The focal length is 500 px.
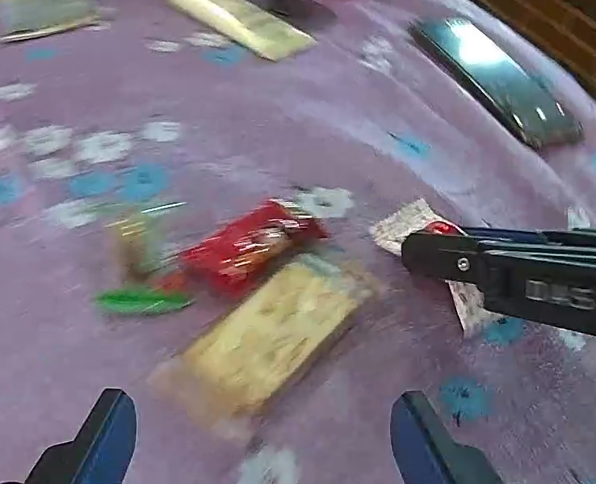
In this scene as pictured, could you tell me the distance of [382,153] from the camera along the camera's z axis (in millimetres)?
285

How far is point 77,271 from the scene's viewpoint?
19.6 centimetres

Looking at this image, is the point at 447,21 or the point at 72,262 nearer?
the point at 72,262

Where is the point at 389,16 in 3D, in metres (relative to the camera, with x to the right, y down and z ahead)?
(0.087, -0.210, 0.424)

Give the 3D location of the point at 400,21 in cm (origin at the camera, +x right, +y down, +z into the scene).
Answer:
(9.6, -20.2, 41.8)

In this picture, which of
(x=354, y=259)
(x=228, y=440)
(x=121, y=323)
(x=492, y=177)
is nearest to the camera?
(x=228, y=440)

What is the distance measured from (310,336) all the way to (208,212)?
0.267ft

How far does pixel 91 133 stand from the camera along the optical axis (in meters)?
0.253

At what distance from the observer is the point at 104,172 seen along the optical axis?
9.28 inches

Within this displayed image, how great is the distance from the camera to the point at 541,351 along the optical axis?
0.214 metres

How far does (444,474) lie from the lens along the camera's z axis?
79 mm

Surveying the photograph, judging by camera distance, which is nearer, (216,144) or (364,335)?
(364,335)

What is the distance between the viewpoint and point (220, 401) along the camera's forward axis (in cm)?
16.4

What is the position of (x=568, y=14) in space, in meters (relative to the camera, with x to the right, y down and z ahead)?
(0.548, -0.457, 0.813)

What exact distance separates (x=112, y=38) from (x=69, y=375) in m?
0.266

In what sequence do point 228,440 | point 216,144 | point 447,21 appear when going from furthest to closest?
point 447,21 > point 216,144 > point 228,440

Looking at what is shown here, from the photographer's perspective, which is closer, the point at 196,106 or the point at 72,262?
the point at 72,262

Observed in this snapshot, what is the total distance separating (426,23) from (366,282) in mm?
289

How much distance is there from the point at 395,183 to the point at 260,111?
3.59 inches

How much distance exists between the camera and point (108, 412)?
0.099m

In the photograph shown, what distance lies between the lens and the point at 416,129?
310 mm

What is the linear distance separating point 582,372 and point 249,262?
16.9cm
